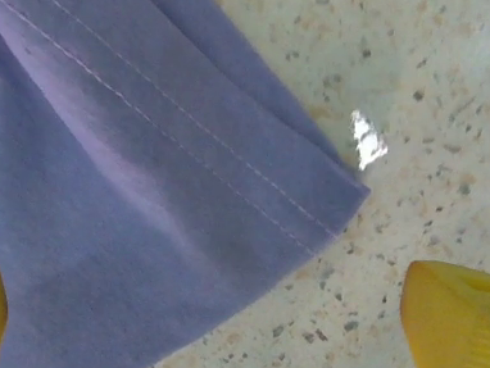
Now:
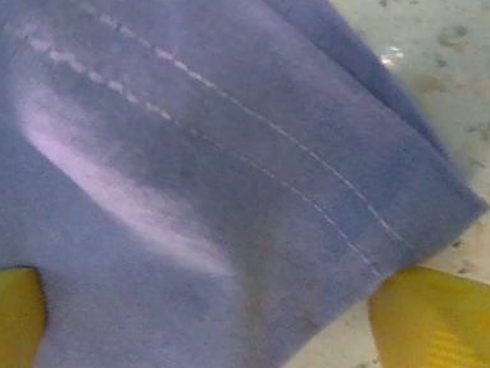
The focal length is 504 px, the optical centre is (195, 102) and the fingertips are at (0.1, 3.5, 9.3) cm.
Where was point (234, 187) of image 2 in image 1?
[198, 185]
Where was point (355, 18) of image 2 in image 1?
[270, 66]
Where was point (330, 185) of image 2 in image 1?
[259, 184]
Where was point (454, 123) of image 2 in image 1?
[339, 139]
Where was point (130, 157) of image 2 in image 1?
[122, 145]
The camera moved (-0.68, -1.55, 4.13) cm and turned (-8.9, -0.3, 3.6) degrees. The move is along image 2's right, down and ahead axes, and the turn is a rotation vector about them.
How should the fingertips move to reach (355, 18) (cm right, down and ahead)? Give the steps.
Same point in image 1: (270, 66)
Lens distortion: small
Without the rotation = (270, 66) rotated by (8.9, 0.3, -3.6) degrees = (270, -19)
Shift in x = 270 - 355 = -85 px
Pixels from centre = 270 - 195 = 75 px
Depth = (focal length * move right - pixels from centre * move ahead) / shift = (504 * (-0.68) - 75 * 4.13) / (-85) = (-342.72 - 309.75) / (-85) = -652.47 / (-85) = 7.7 cm
Right of the camera = (x - centre x) * depth / focal length = (355 - 195) * 7.7 / 504 = 2.4 cm
Down from the camera = (y - centre y) * depth / focal length = (18 - 102) * 7.7 / 504 = -1.3 cm
Offset = (right, down, depth) - fingertips = (2.4, -1.3, 7.7) - (0.1, 3.5, 9.3) = (2.3, -4.8, -1.6) cm
Between the fingers? no
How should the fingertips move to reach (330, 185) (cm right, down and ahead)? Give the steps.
Same point in image 1: (259, 184)
Lens distortion: small
Without the rotation = (259, 184) rotated by (8.9, 0.3, -3.6) degrees = (263, 101)
Shift in y = 101 - 185 = -84 px
Pixels from centre = 101 - 102 = -1 px
Depth = (focal length * move down - pixels from centre * move ahead) / shift = (504 * (-1.55) - (-1) * 4.13) / (-84) = (-781.2 - (-4.13)) / (-84) = -777.07 / (-84) = 9.3 cm
Right of the camera = (x - centre x) * depth / focal length = (330 - 195) * 9.3 / 504 = 2.5 cm
Down from the camera = (y - centre y) * depth / focal length = (185 - 102) * 9.3 / 504 = 1.5 cm
Offset = (right, down, depth) - fingertips = (2.5, 1.5, 9.3) - (0.1, 3.5, 9.3) = (2.4, -2.0, 0.0) cm
Between the fingers? maybe
